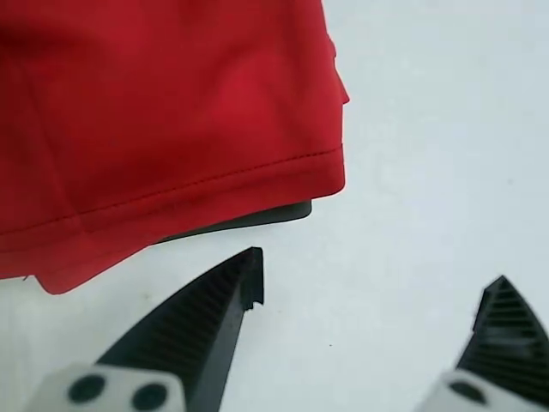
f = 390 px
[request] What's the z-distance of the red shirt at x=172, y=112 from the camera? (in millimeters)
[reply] 134
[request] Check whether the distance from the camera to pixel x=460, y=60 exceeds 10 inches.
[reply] no
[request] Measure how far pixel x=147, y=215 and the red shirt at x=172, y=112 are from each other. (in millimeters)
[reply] 37
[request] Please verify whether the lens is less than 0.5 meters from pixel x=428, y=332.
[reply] yes
